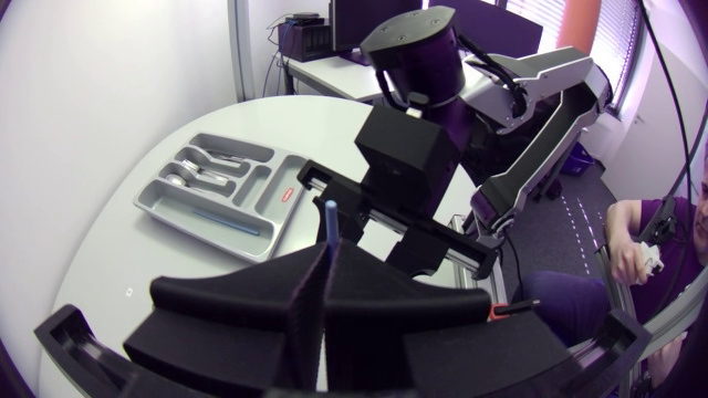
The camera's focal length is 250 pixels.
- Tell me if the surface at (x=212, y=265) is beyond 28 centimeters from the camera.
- Yes
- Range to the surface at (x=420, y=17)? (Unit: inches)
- Roughly 5.6 inches
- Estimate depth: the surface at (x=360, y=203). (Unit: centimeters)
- Roughly 16.7 centimeters
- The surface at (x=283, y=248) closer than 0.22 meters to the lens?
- No
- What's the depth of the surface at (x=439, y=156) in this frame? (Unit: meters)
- Roughly 0.128 meters
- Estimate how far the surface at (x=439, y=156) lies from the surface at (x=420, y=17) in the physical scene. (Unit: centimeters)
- Roughly 10.3 centimeters
